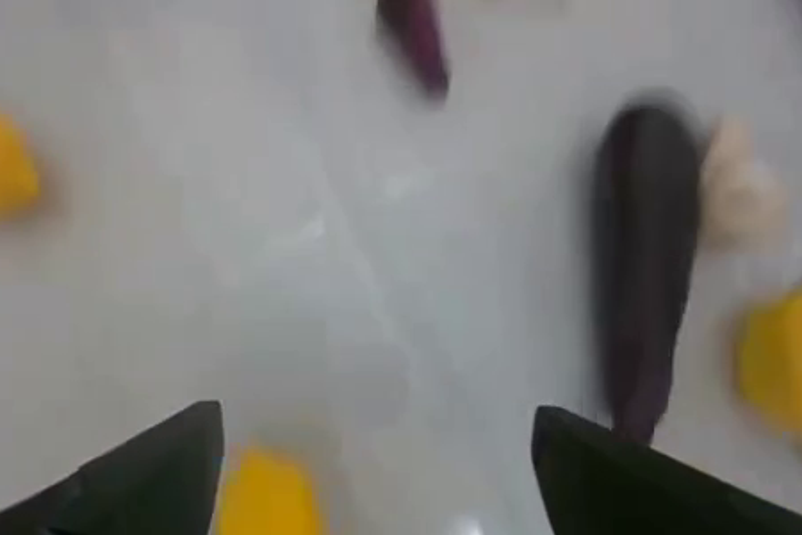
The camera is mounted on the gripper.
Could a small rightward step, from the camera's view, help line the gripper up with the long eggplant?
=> yes
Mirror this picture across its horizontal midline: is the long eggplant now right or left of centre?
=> right
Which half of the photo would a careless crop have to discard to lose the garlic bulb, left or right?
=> right
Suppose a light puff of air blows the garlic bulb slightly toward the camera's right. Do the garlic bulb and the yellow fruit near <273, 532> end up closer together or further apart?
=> further apart
